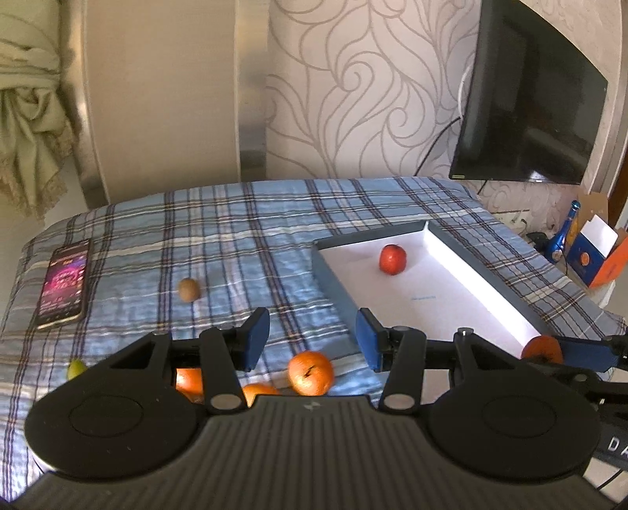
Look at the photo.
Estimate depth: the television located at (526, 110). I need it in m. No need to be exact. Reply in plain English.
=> Roughly 0.59 meters from the viewpoint.
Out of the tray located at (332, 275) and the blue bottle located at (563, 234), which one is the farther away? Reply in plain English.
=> The blue bottle, it's more distant.
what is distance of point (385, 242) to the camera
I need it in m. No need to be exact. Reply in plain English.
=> It's 0.36 meters away.
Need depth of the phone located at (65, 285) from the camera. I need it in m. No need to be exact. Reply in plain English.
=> 0.27 meters, roughly.
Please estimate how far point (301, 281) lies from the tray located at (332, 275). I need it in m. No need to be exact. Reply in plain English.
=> It's about 0.06 meters.
